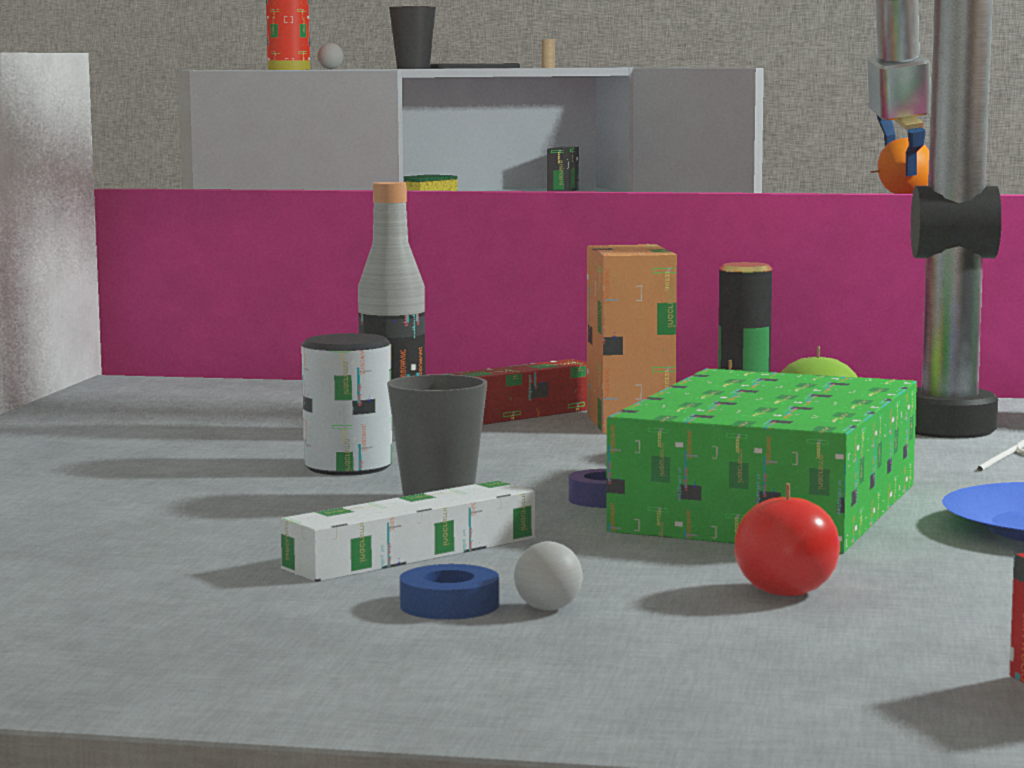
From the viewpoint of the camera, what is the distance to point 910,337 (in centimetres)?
202.9

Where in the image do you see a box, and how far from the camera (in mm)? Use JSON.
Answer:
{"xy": [406, 530], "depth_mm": 1330}

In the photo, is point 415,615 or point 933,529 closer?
point 415,615

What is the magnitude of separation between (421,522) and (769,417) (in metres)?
0.264

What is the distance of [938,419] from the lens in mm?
1758

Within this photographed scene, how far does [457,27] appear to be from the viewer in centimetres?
495.9

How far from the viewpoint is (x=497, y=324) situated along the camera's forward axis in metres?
2.108

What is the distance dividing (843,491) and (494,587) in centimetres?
27.7

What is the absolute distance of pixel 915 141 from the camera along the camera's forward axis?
2089mm

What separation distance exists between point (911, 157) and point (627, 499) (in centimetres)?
85.3

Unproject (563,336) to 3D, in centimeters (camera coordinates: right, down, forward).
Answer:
(5.5, -5.1, 209.7)

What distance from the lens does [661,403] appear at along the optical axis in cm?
146.0

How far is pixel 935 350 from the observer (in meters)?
1.770

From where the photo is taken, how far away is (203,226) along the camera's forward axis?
215.1 cm

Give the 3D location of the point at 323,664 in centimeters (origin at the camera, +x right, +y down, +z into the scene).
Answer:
(-10.8, 16.0, 111.5)

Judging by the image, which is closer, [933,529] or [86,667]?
[86,667]

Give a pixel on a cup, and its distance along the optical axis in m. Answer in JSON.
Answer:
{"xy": [437, 430], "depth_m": 1.479}

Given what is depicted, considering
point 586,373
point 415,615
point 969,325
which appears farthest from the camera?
point 586,373

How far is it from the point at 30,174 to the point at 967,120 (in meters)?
0.918
